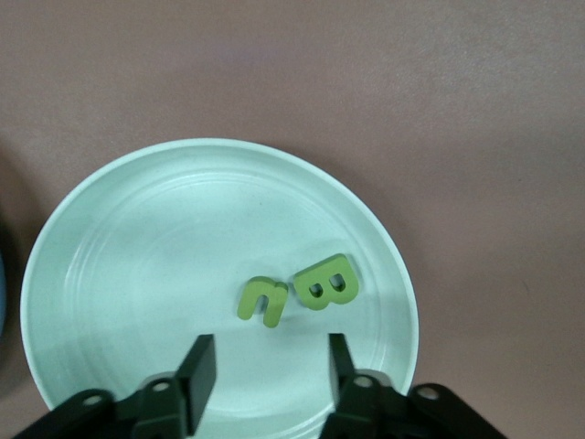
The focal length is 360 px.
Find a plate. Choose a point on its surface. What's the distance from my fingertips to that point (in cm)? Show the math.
Where the fingertips would meet: at (271, 349), depth: about 16.4 cm
Plate: at (138, 256), depth: about 19.1 cm
Ahead = object depth - fingertip depth = 19.1 - 16.4 = 2.7 cm
Right of the fingertips: about -7.3 cm
Down from the fingertips: about -4.1 cm
Total distance = sqrt(ahead^2 + right^2 + down^2) = sqrt(2.7^2 + (-7.3)^2 + (-4.1)^2) = 8.8 cm
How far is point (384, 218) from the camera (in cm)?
18.8
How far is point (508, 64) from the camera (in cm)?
17.2
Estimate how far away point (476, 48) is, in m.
0.171
